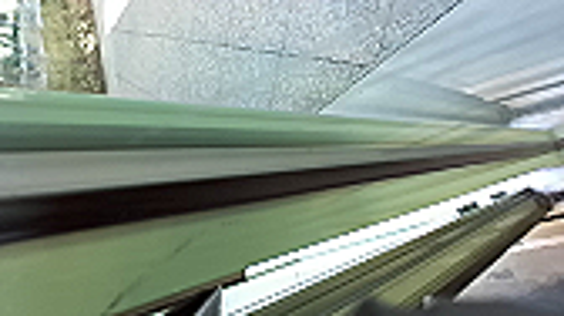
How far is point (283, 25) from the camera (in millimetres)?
1299

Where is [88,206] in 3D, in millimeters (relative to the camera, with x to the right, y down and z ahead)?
(-79, 20, 125)

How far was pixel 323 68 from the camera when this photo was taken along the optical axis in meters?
1.226

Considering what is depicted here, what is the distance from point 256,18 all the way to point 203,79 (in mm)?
486

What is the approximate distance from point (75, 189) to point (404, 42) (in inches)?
42.10

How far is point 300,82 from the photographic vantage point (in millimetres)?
1303

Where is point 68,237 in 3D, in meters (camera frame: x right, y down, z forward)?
(-0.082, 0.031, 0.117)

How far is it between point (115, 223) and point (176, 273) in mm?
35

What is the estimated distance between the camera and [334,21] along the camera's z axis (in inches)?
45.29

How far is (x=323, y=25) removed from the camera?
1.181 meters

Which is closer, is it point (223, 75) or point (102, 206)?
point (102, 206)

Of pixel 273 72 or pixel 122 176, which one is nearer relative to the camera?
pixel 122 176

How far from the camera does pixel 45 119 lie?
0.127m

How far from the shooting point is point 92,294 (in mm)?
117

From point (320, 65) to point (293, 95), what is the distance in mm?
181

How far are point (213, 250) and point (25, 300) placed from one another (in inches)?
2.80

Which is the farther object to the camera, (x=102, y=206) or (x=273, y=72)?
(x=273, y=72)

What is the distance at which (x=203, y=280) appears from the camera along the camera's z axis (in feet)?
0.471

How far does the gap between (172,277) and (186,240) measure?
0.055ft

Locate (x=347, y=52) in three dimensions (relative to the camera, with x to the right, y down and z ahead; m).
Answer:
(0.250, -0.398, 1.143)

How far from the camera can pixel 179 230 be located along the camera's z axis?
0.143 m
